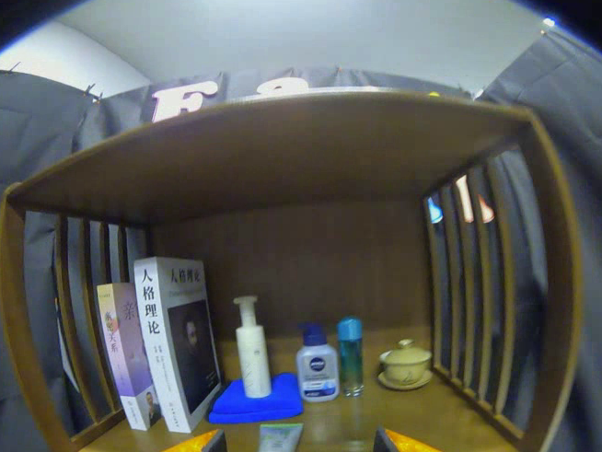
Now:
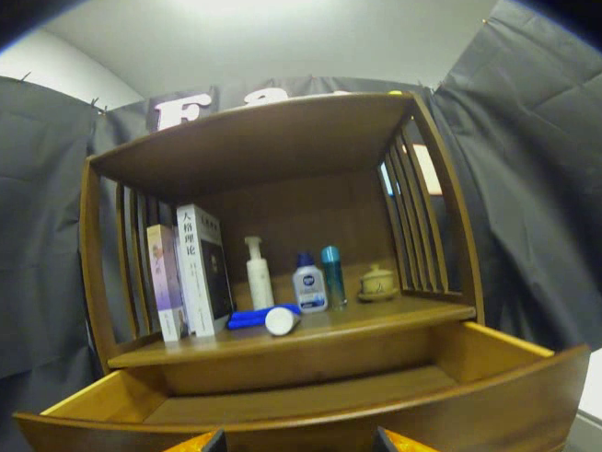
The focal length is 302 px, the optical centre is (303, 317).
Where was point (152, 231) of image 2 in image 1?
[103, 292]
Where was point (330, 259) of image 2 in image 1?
[350, 335]
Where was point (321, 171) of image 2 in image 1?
[349, 198]
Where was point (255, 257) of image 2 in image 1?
[248, 323]
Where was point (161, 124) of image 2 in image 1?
[157, 116]
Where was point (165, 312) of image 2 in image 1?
[127, 398]
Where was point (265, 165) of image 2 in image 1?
[269, 188]
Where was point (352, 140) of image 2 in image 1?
[403, 164]
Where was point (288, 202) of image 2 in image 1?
[300, 237]
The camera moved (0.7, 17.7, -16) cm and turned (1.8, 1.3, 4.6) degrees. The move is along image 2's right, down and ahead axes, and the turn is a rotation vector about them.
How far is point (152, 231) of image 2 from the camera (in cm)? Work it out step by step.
Match in image 1: (103, 292)
Lens distortion: too large to triangulate
Estimated depth ≈ 49.1 cm
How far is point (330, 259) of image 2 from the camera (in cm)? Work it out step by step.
Match in image 1: (350, 335)
Lens distortion: too large to triangulate
Estimated depth ≈ 60.3 cm
